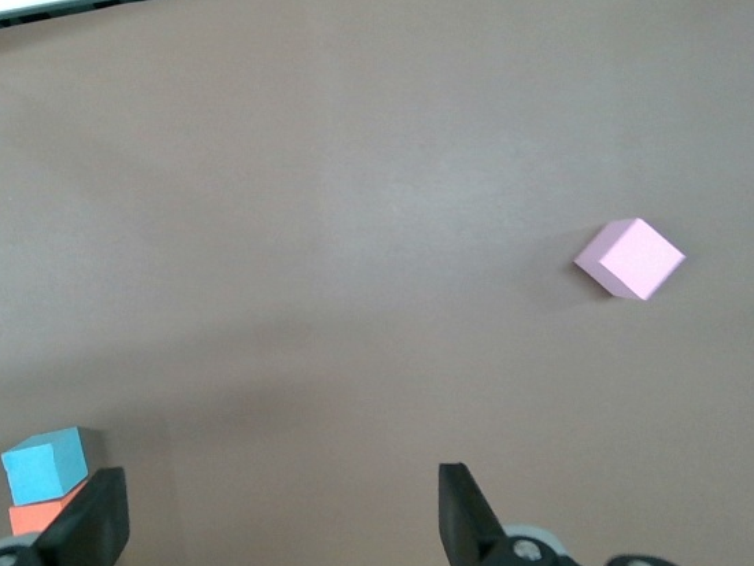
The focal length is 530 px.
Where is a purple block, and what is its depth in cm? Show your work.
Location: (628, 256)
Edge pixels: (599, 233), (660, 284)
Apparent size = √((660 - 599)² + (284 - 233)²) = 80 px
True size ≈ 8.0 cm
Depth = focal length × true size / apparent size = 530 × 8.0 / 80 = 53.0 cm
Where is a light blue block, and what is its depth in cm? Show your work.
Location: (47, 465)
Edge pixels: (7, 476), (86, 457)
Apparent size = √((86 - 7)² + (476 - 457)²) = 81 px
True size ≈ 8.6 cm
Depth = focal length × true size / apparent size = 530 × 8.6 / 81 = 56.3 cm
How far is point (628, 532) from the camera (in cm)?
60.4
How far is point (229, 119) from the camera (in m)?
0.610
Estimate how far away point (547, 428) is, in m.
0.604
